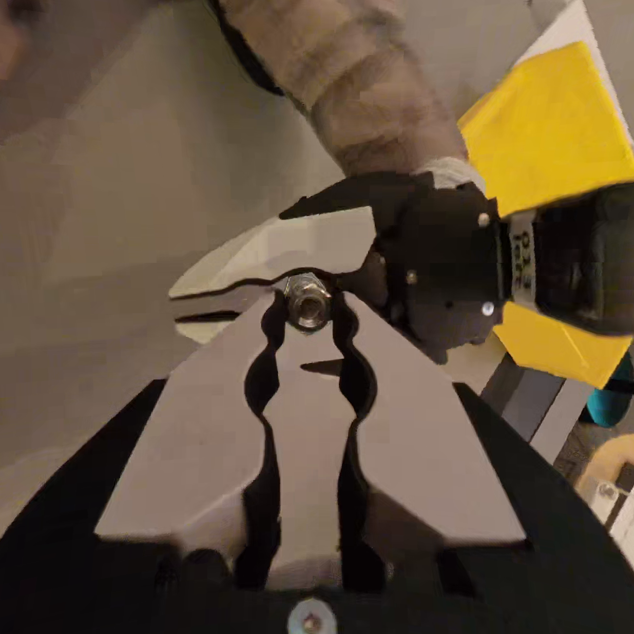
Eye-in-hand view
(1) what depth is pixel <615, 407> at
(in millimetres) Format: JSON
Solution: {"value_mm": 1769}
(2) Report the depth value at pixel <166, 474>. (in millimetres) Format: JSON
Solution: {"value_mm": 70}
(3) distance camera pixel <172, 427>
(in millimetres) Format: JSON
Solution: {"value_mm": 80}
(4) Tell me the distance between pixel <342, 187> and pixel <615, 407>. (in millimetres) Format: JSON
Solution: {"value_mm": 2082}
(5) Is it pixel <342, 187> or pixel <361, 445> that's closer to the camera? Format: JSON
Solution: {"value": "pixel <361, 445>"}
(6) How far does the camera sit from pixel <198, 324>? (in millimetres) Format: JSON
Solution: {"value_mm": 169}
(7) Is pixel <304, 374> less than 800 mm from the camera? Format: JSON
Solution: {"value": true}
